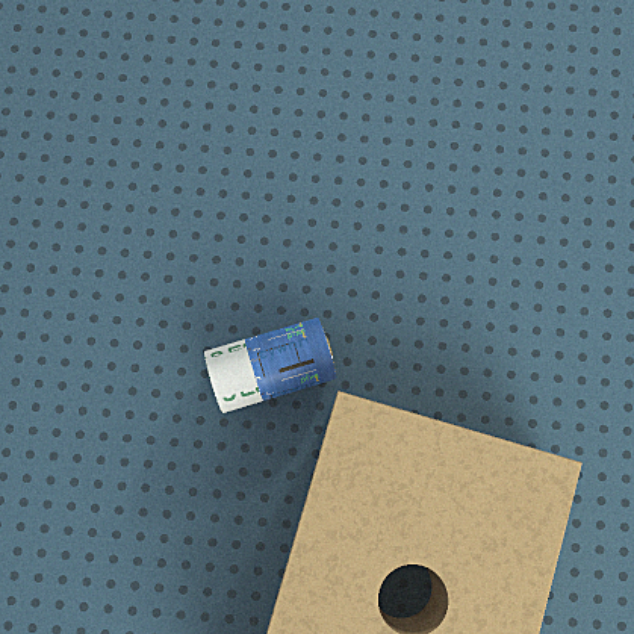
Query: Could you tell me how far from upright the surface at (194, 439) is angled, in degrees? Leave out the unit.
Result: 90
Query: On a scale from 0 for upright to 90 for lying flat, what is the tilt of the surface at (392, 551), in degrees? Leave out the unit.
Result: 90
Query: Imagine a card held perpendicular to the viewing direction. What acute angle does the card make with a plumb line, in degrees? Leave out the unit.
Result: 79
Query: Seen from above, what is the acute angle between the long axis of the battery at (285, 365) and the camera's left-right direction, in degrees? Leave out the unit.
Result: 17
